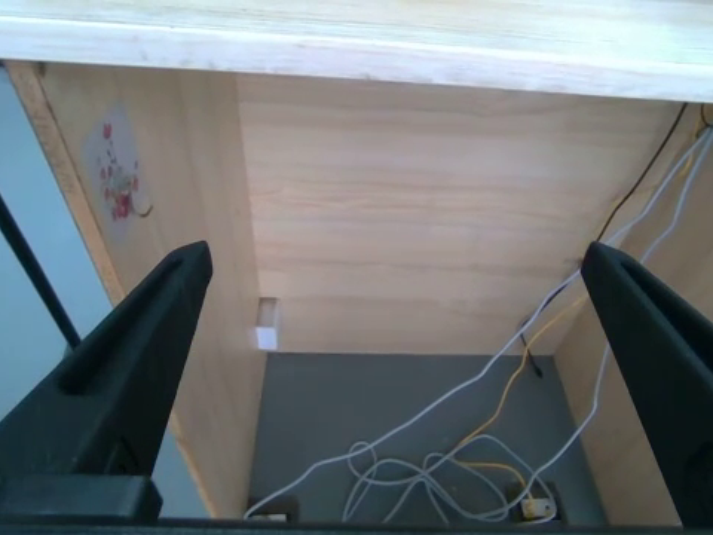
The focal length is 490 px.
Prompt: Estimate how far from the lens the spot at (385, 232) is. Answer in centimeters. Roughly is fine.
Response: The camera is 97cm from the spot at (385, 232).

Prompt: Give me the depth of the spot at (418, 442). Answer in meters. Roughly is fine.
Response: Depth: 1.10m.

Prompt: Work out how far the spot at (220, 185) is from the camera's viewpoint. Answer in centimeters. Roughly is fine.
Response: Maybe 65cm.

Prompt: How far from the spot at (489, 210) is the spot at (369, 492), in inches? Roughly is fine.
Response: Looks like 24in.

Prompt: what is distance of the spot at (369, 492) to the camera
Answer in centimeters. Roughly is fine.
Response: I'd say 103cm.

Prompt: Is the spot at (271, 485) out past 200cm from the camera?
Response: nope

